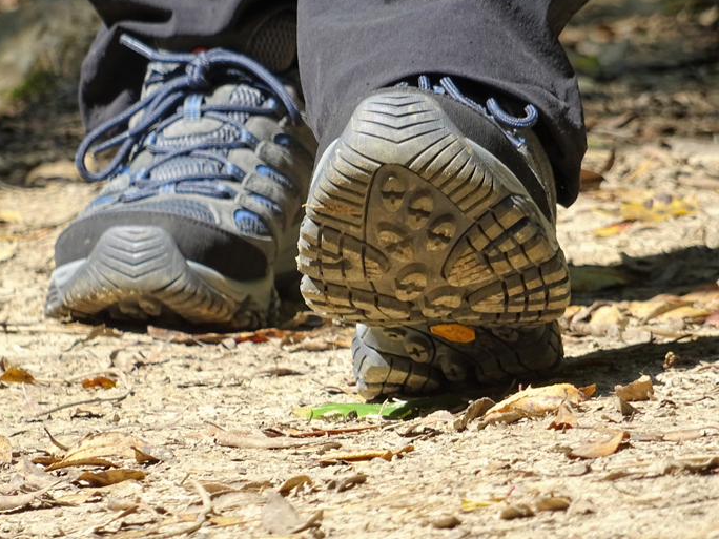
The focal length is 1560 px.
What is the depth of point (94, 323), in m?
0.786
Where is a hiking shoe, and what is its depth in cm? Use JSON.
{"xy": [437, 243], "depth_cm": 57.7}
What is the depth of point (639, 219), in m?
0.919
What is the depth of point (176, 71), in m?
0.811
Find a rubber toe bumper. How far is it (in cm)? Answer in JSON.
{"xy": [155, 285], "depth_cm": 73.5}
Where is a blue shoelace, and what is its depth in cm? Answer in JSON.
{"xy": [187, 106], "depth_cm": 79.7}
